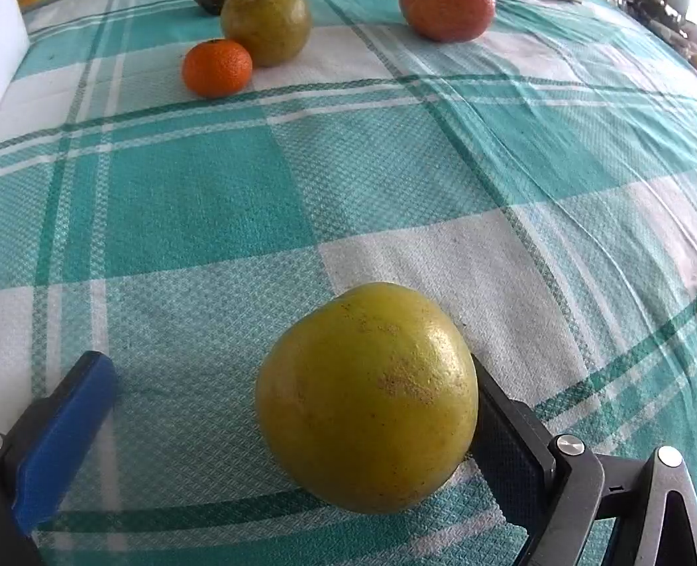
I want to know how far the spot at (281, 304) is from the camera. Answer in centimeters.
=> Approximately 13 cm.
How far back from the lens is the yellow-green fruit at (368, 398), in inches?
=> Close to 3 in.
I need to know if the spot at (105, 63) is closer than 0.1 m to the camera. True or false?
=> False
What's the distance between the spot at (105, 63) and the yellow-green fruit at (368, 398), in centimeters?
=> The distance is about 25 cm.
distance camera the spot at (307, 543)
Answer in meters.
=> The camera is 0.09 m from the spot at (307, 543).
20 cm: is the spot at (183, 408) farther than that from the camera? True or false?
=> False
